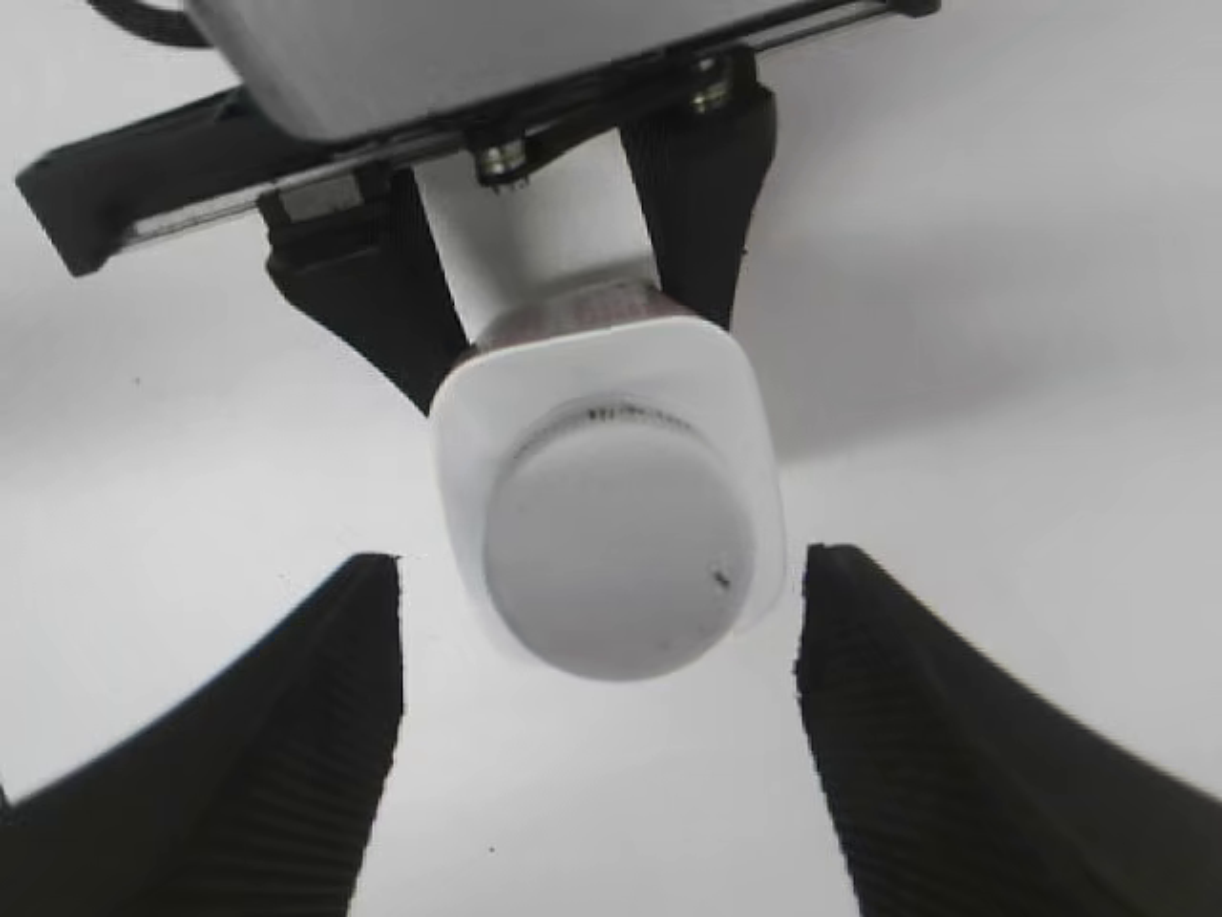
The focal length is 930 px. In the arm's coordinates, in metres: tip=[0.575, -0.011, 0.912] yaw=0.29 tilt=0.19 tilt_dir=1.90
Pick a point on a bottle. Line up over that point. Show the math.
Bottle: pixel (736, 409)
Where the gripper would land: (605, 589)
Gap right in the picture ≈ 0.022 m
Gap up in the picture ≈ 0.020 m
Picture right, in the arm's axes = (cos(yaw), sin(yaw)) = (cos(0.29), sin(0.29)) = (0.958, 0.286)
Picture up, in the arm's axes = (-sin(yaw), cos(yaw)) = (-0.286, 0.958)
Move = gap right * picture right + gap up * picture up = 0.022 * (0.958, 0.286) + 0.020 * (-0.286, 0.958) = (0.015, 0.025) m
Target = tip + move = (0.575, -0.011) + (0.015, 0.025) = (0.590, 0.014) m
Length of the move = sqrt(0.015^2 + 0.025^2) = 0.029 m
Lined up already (within 0.02 m)? 0.029 >= 0.02, so no
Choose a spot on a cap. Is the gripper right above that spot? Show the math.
Cap: pixel (611, 545)
Where the gripper would land: (605, 589)
Gap right in the picture ≈ 0.001 m
Gap up in the picture ≈ 0.006 m
Picture right, in the arm's axes = (cos(yaw), sin(yaw)) = (cos(0.29), sin(0.29)) = (0.958, 0.286)
Picture up, in the arm's axes = (-sin(yaw), cos(yaw)) = (-0.286, 0.958)
Move = gap right * picture right + gap up * picture up = 0.001 * (0.958, 0.286) + 0.006 * (-0.286, 0.958) = (-0.001, 0.006) m
Target = tip + move = (0.575, -0.011) + (-0.001, 0.006) = (0.574, -0.005) m
Length of the move = sqrt((-0.001)^2 + 0.006^2) = 0.006 m
Lined up (within 0.02 m)? 0.006 < 0.02, so yes
